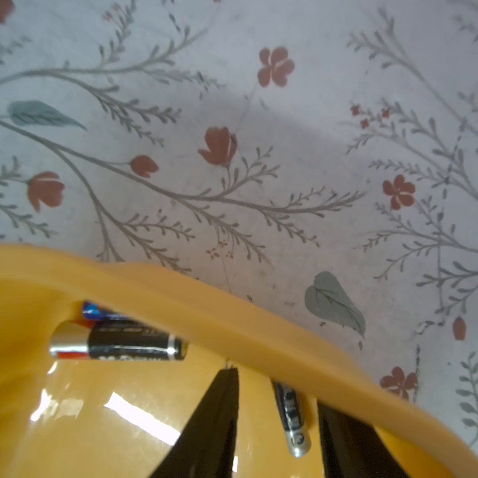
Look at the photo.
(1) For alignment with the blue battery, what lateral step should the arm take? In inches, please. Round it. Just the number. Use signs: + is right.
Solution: -3
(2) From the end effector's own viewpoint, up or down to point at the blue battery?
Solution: up
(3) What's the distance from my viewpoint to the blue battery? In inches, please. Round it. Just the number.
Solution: 4
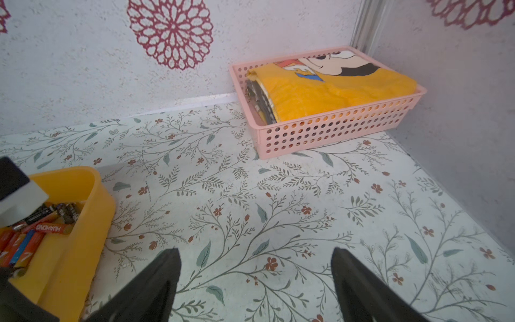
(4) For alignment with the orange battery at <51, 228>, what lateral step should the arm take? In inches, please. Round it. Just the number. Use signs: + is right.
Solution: -12
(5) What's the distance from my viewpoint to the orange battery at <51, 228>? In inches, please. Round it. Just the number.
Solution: 10
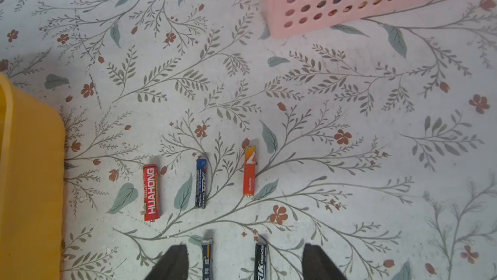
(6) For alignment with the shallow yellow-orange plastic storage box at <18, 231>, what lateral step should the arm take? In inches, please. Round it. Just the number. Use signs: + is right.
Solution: -7
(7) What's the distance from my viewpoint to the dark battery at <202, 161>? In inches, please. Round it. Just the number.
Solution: 8
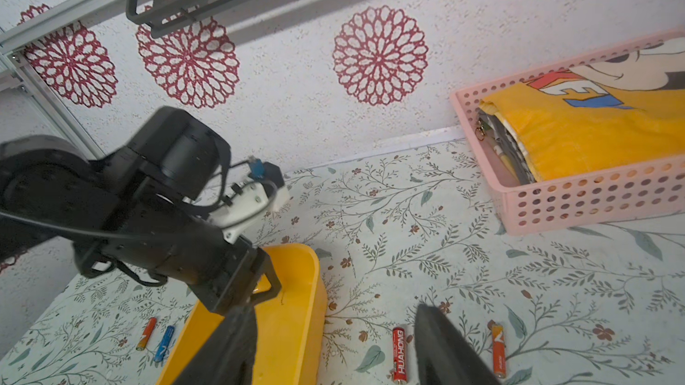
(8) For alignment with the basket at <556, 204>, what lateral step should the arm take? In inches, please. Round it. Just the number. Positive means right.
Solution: +10
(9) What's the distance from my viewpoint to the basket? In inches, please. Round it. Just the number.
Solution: 14
